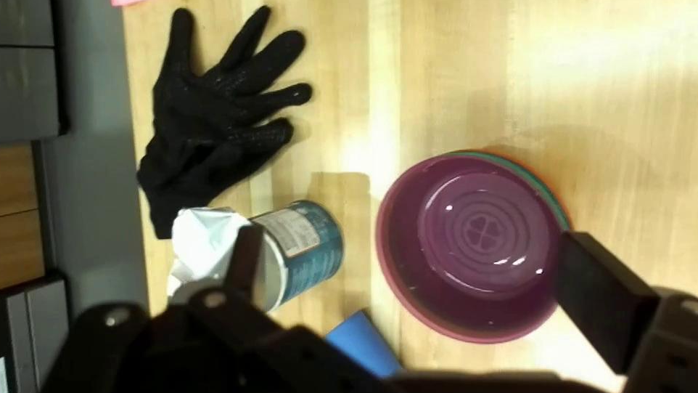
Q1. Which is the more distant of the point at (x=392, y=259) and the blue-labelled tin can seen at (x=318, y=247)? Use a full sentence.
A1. Looking at the point at (x=392, y=259) and the blue-labelled tin can seen at (x=318, y=247), the one further back is the blue-labelled tin can seen at (x=318, y=247).

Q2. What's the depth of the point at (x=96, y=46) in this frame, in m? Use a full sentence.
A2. The range from the camera to the point at (x=96, y=46) is 2.424 m.

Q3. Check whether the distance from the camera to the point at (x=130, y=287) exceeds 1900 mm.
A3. yes

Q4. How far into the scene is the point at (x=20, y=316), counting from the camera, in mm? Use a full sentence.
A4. The point at (x=20, y=316) lies at roughly 2696 mm from the camera.

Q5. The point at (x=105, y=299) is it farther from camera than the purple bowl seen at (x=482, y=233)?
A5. yes

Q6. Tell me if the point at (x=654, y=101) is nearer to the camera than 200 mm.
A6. no

